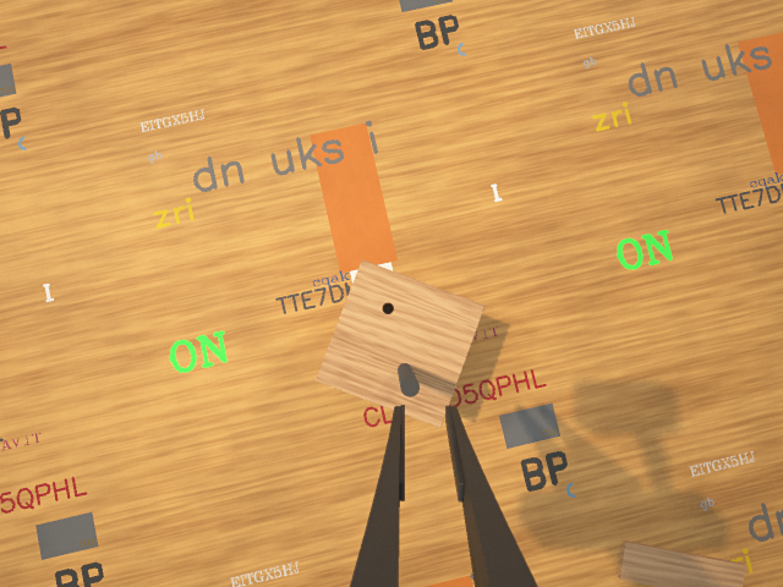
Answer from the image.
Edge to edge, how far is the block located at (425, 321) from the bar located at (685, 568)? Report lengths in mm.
192 millimetres.

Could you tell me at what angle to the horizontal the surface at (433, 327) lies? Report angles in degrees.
0 deg.

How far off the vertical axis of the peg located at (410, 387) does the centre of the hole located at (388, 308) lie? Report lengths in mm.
41 millimetres.

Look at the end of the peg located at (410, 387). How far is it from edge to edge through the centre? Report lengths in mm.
9 millimetres.

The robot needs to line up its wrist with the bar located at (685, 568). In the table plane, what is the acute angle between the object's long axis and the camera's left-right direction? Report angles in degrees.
11 deg.

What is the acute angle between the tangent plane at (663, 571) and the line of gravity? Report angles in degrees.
90 deg.

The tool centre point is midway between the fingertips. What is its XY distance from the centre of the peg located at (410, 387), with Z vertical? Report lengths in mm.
3 millimetres.

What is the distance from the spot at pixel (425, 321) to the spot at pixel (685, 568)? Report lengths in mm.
300 millimetres.

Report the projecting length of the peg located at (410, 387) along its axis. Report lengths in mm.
57 millimetres.

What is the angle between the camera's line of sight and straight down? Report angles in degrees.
3 deg.

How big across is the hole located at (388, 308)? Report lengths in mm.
8 millimetres.

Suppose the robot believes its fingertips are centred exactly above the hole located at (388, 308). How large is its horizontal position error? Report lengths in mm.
39 millimetres.

